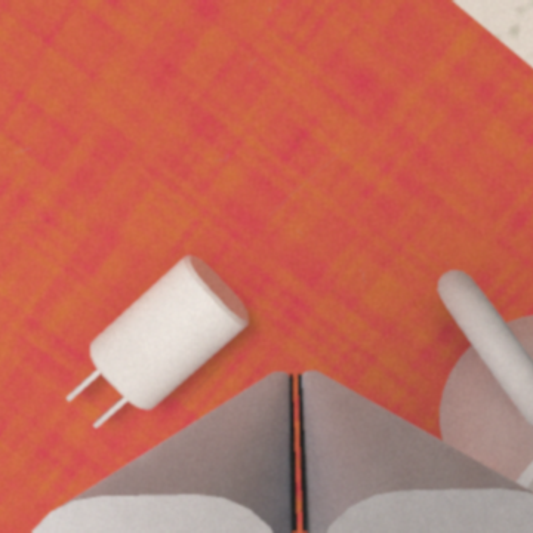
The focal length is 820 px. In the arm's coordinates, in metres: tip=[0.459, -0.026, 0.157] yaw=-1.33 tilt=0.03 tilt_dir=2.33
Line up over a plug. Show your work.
Plug: pixel (166, 335)
Going straight down, the gripper lands at: (303, 266)
Offset right in the picture ≈ -0.043 m
Offset up in the picture ≈ -0.015 m
Picture right, in the arm's axes = (cos(yaw), sin(yaw)) = (cos(-1.33), sin(-1.33)) = (0.238, -0.971)
Picture up, in the arm's axes = (-sin(yaw), cos(yaw)) = (0.971, 0.238)
Move = offset right × picture right + offset up × picture up = -0.043 × (0.238, -0.971) + (-0.015) × (0.971, 0.238) = (-0.025, 0.038) m
New position = tip + move = (0.459, -0.026) + (-0.025, 0.038) = (0.434, 0.012) m
Length of the move = √((-0.025)² + 0.038²) = 0.045 m
Lined up to begin with (within 0.02 m)? 0.045 ≥ 0.02, so no
